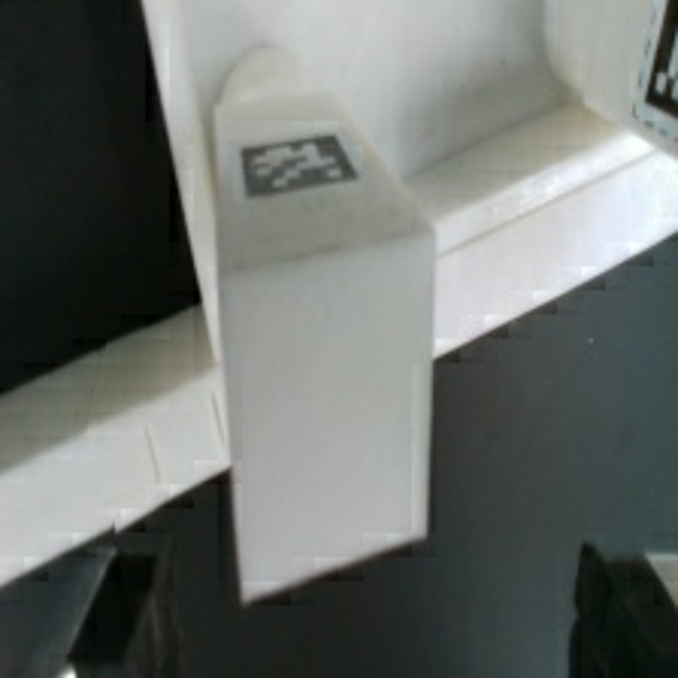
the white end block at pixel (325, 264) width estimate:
0.030 m
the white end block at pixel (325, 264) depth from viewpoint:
0.065 m
